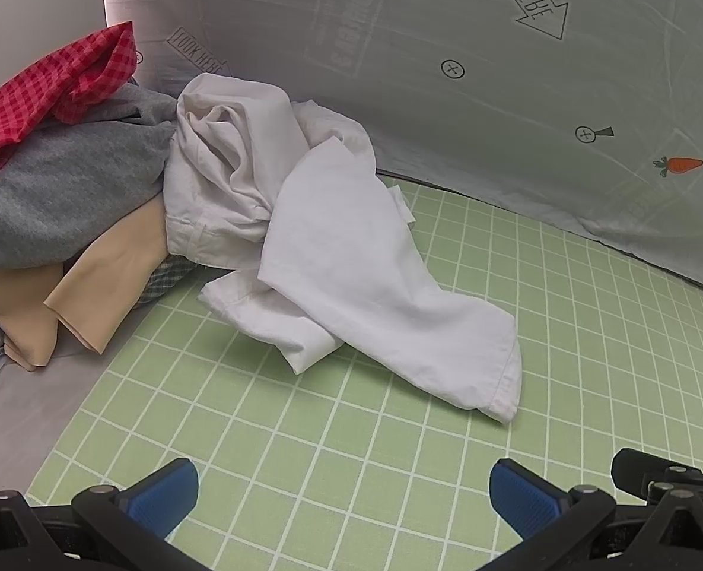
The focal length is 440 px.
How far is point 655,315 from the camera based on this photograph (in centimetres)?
51.1

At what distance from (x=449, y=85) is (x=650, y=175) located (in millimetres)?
306

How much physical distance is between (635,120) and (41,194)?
67.3cm

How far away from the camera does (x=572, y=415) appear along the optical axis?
14.91 inches

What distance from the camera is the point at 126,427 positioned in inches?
12.82

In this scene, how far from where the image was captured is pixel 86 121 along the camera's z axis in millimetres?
350

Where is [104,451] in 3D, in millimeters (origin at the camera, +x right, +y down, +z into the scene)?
(-206, 130, 305)

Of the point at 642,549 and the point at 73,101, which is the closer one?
the point at 642,549

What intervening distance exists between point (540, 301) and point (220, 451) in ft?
1.288

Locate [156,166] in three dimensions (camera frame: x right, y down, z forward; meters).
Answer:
(-0.194, -0.126, 0.404)

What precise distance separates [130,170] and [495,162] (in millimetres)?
478

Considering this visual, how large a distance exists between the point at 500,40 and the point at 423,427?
455mm

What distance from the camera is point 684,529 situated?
0.064m

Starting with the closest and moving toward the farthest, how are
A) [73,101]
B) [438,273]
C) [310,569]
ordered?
1. [310,569]
2. [73,101]
3. [438,273]

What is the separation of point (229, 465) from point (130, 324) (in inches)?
7.68

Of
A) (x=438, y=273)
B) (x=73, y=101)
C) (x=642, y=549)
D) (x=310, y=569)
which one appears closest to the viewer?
(x=642, y=549)

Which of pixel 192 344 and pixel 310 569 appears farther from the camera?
pixel 192 344

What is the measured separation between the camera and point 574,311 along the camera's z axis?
495 millimetres

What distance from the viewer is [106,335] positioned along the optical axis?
1.211 feet

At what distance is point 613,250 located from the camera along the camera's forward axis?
61.4cm

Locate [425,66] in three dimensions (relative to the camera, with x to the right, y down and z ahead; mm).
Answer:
(95, -290, 524)

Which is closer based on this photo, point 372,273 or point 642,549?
point 642,549

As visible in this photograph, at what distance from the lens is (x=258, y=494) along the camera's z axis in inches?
11.75
